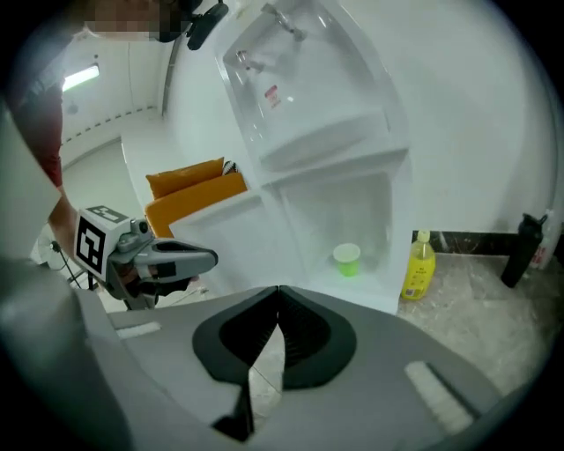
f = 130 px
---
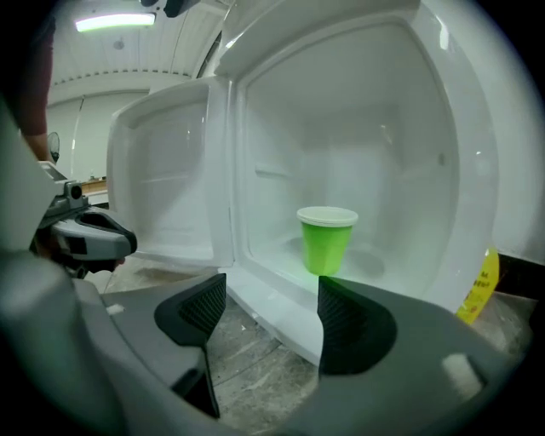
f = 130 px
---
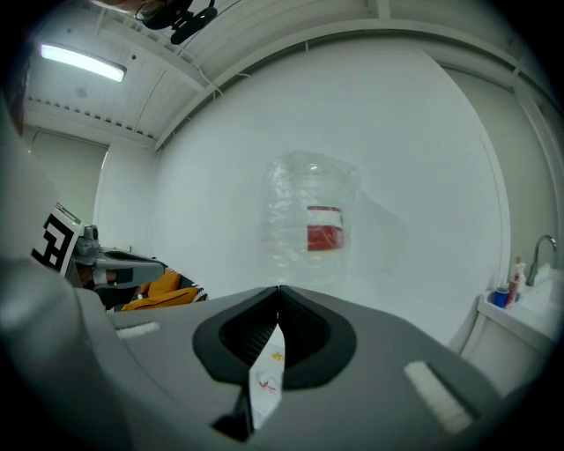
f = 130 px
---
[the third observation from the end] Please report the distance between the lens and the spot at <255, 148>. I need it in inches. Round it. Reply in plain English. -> Roughly 11 inches from the viewpoint.
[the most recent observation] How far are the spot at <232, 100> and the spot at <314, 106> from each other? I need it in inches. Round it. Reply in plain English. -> Best guess: 46 inches.
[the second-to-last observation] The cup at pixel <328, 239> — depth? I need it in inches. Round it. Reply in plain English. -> Roughly 5 inches from the viewpoint.
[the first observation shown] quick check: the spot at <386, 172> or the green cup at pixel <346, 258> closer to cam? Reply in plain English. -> I'd say the spot at <386, 172>.
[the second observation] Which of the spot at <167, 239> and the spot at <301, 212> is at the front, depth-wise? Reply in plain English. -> Closer: the spot at <301, 212>
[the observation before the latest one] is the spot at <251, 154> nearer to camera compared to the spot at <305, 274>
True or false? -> False.
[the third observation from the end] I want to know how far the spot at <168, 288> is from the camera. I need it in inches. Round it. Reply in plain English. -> Somewhere near 6 inches.
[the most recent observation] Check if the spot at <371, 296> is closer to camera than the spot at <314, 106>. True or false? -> True.
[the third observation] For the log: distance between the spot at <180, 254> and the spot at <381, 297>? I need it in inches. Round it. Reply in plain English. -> That's roughly 64 inches.
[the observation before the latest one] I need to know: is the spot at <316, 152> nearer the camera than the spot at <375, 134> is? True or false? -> False.
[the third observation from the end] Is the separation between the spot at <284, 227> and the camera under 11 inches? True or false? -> False.
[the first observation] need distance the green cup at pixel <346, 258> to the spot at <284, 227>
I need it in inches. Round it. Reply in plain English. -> It comes to 8 inches.
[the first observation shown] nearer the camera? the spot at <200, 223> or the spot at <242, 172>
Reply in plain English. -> The spot at <200, 223>, I think.
